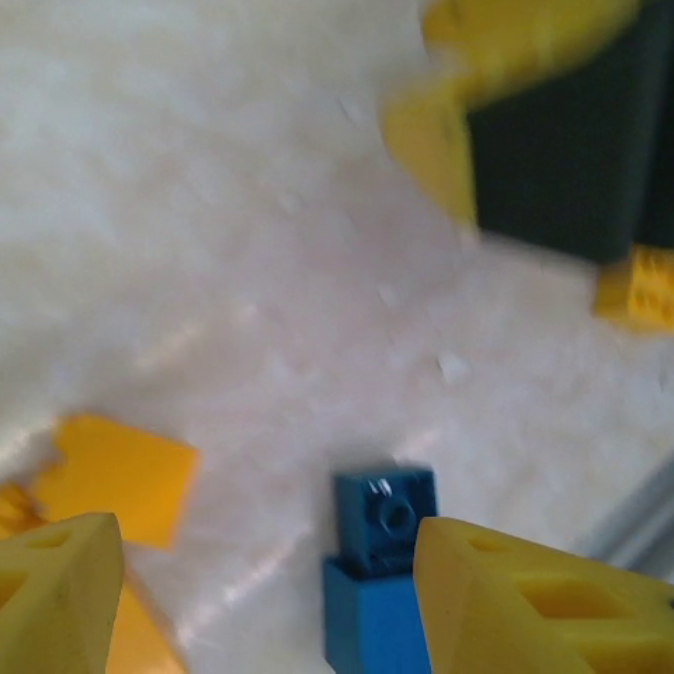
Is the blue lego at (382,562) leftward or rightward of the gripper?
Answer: right
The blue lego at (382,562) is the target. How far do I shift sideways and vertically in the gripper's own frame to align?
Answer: 4.0 cm right; 8.1 cm down
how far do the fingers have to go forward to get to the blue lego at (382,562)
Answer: roughly 7.0 cm
